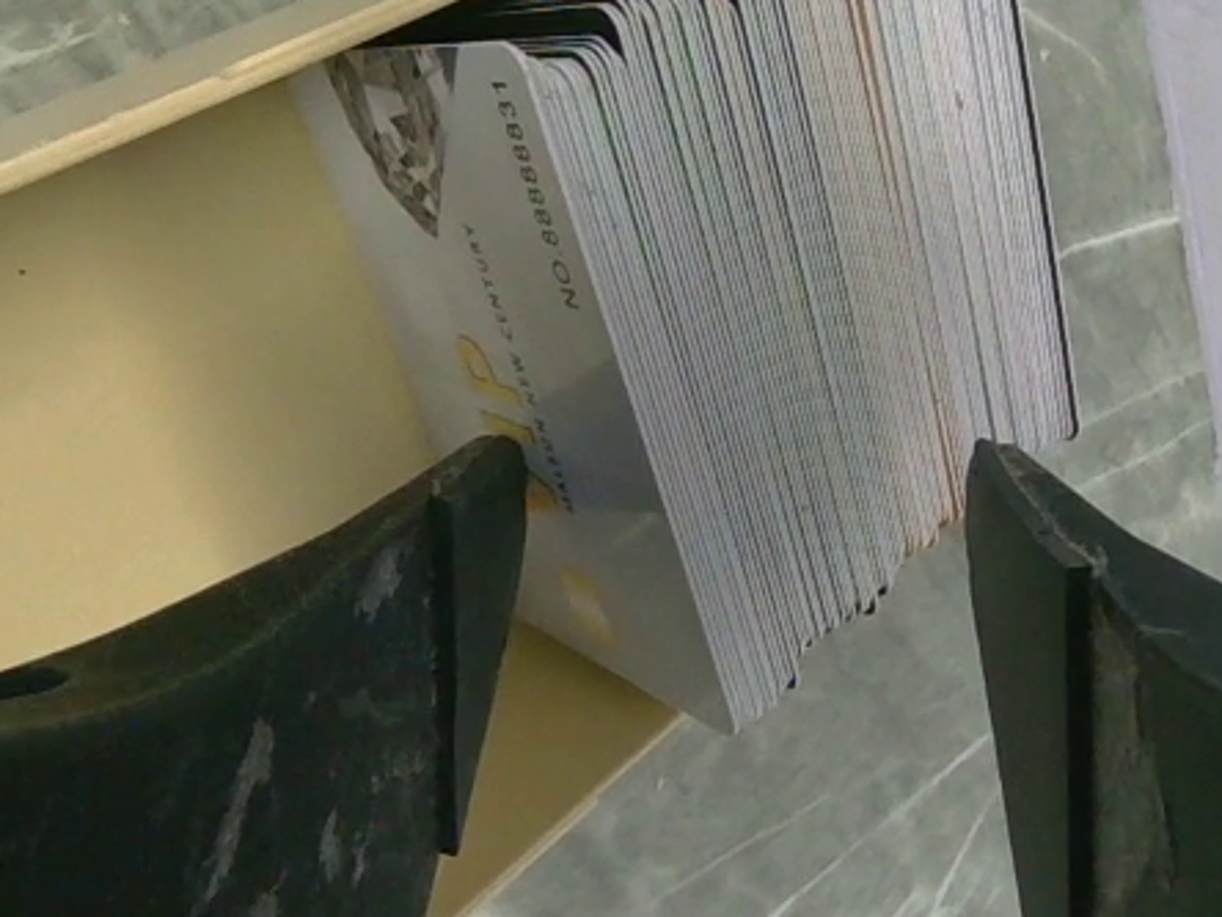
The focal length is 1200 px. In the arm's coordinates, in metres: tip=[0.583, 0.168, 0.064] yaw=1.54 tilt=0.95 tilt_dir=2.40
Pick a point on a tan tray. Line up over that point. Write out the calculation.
Tan tray: pixel (1, 392)
Going straight down, the gripper lands at: (743, 466)
Gap right in the picture ~ -0.070 m
Gap up in the picture ~ 0.013 m
Picture right, in the arm's axes = (cos(yaw), sin(yaw)) = (cos(1.54), sin(1.54)) = (0.031, 1.000)
Picture up, in the arm's axes = (-sin(yaw), cos(yaw)) = (-1.000, 0.031)
Move = gap right * picture right + gap up * picture up = -0.070 * (0.031, 1.000) + 0.013 * (-1.000, 0.031) = (-0.015, -0.070) m
Target = tip + move = (0.583, 0.168) + (-0.015, -0.070) = (0.568, 0.098) m
Length of the move = sqrt((-0.015)**2 + (-0.070)**2) = 0.072 m
Already lined up (within 0.02 m)? 0.072 >= 0.02, so no
